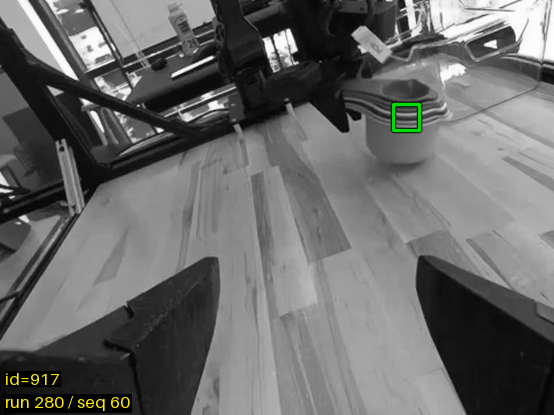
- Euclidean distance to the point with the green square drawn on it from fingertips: 0.315 metres.
